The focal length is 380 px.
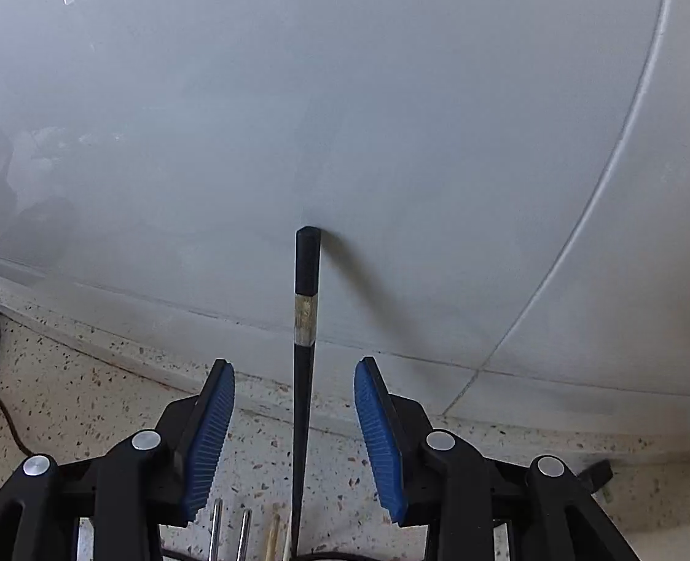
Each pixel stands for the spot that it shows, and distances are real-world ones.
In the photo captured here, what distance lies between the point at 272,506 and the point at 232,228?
22.1cm

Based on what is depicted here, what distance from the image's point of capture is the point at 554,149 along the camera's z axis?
7.9 centimetres

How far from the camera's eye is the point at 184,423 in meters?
0.08

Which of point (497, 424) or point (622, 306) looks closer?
point (622, 306)

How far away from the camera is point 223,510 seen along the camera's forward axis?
0.790ft

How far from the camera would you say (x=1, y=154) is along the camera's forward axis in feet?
0.38

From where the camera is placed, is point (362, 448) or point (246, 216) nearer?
point (246, 216)

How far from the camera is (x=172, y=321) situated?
0.22 m

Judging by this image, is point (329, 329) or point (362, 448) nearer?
point (329, 329)

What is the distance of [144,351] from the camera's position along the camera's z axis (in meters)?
0.27

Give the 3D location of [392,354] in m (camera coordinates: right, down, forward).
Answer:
(0.024, 0.036, 0.183)

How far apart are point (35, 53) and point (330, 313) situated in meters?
0.15

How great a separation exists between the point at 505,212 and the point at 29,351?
459 mm

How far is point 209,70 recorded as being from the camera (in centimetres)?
8.0

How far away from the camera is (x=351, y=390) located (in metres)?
0.24

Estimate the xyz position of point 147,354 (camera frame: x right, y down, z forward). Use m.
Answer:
(-0.156, 0.060, 0.268)
